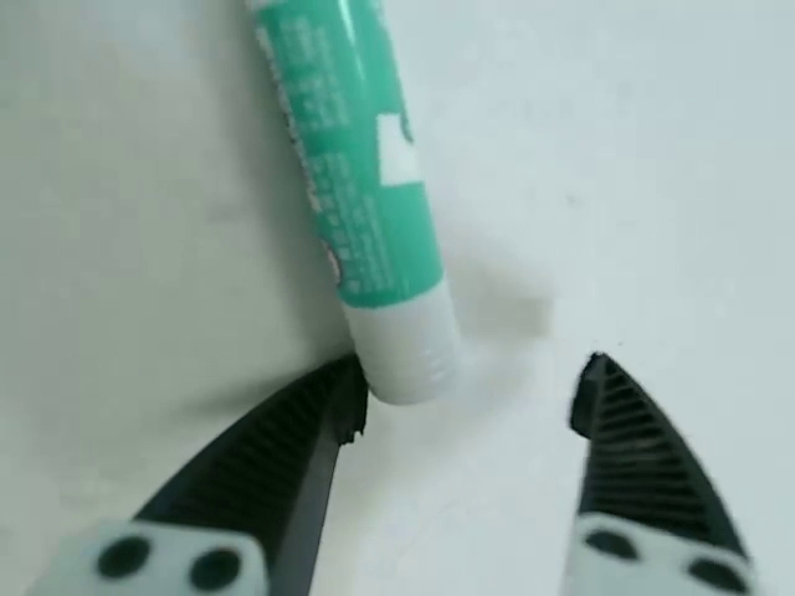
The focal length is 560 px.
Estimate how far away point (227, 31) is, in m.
0.11
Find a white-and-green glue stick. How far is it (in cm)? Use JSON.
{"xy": [327, 49], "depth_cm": 9.6}
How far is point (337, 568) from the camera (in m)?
0.16
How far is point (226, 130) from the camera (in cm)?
11.9
